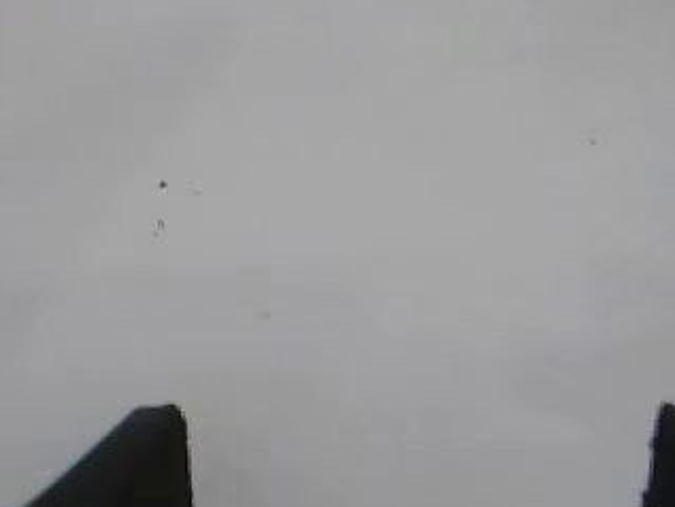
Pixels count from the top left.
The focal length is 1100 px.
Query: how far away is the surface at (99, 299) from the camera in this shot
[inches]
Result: Approximately 16.1 in
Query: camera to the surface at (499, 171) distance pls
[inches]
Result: Approximately 17.0 in
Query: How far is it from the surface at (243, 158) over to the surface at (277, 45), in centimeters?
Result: Approximately 6.3 cm
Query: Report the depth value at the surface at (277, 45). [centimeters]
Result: Approximately 47.6 cm
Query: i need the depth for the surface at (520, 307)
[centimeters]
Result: Approximately 39.5 cm
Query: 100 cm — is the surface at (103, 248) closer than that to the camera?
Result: Yes
